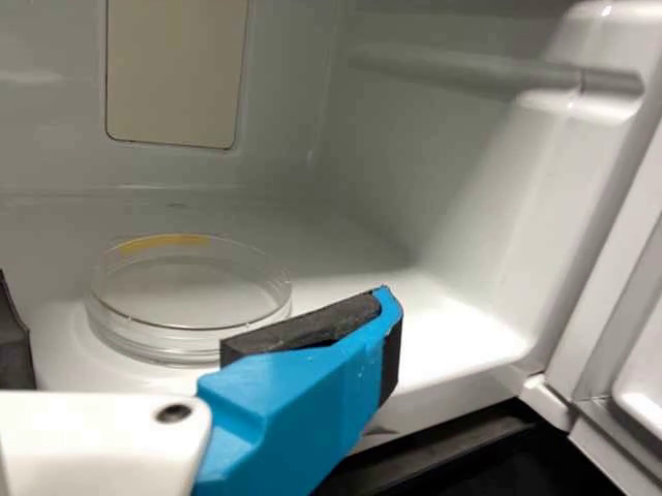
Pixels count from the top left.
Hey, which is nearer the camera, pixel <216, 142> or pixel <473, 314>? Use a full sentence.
In this photo, of pixel <216, 142> and pixel <473, 314>, the one closer to the camera is pixel <473, 314>.
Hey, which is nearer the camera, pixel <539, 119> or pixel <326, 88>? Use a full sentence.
In this photo, of pixel <539, 119> and pixel <326, 88>, the one closer to the camera is pixel <539, 119>.
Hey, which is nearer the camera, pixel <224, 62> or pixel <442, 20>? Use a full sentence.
In this photo, of pixel <224, 62> and pixel <442, 20>, the one closer to the camera is pixel <442, 20>.
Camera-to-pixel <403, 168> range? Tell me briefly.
Pixel <403, 168> is at a depth of 33.1 cm.
